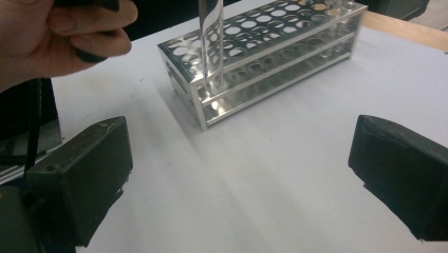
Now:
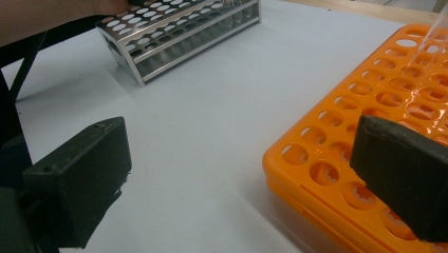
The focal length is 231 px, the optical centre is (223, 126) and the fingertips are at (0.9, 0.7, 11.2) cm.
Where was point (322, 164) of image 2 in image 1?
out of view
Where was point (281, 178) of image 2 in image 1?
out of view
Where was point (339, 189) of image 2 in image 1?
out of view
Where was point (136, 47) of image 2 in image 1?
[206, 85]
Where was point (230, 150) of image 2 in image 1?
out of view
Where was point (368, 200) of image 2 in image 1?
out of view
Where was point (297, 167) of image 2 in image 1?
out of view
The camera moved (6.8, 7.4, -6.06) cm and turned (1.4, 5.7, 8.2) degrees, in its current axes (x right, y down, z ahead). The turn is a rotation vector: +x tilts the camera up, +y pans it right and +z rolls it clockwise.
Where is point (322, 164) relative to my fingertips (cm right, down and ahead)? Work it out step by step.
Match in image 1: out of view, so can't triangulate
Estimated depth ≈ 15.1 cm
Right of the camera = (x - centre x) × depth / focal length = (322 - 223) × 15.1 / 231 = 6.5 cm
Down from the camera = (y - centre y) × depth / focal length = (164 - 126) × 15.1 / 231 = 2.5 cm
Offset = (right, down, depth) - fingertips = (6.5, 2.5, 15.1) - (0.9, 0.7, 11.2) = (5.6, 1.8, 3.9) cm
Between the fingers? no
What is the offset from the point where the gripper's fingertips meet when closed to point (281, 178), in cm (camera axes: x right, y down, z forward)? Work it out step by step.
Match in image 1: out of view, so can't triangulate
Estimated depth ≈ 15.1 cm
Right of the camera = (x - centre x) × depth / focal length = (281 - 223) × 15.1 / 231 = 3.8 cm
Down from the camera = (y - centre y) × depth / focal length = (178 - 126) × 15.1 / 231 = 3.4 cm
Offset = (right, down, depth) - fingertips = (3.8, 3.4, 15.1) - (0.9, 0.7, 11.2) = (2.9, 2.7, 3.9) cm
Between the fingers? no
